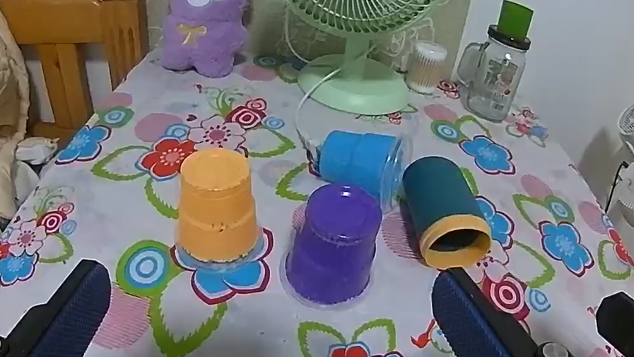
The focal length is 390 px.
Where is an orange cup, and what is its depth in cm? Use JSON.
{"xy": [217, 214], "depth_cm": 28.0}
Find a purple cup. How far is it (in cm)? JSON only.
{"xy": [328, 263], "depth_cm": 25.7}
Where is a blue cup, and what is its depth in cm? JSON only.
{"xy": [371, 163], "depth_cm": 34.9}
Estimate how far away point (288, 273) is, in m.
0.30
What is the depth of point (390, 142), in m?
0.35
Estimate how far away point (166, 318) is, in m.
0.26
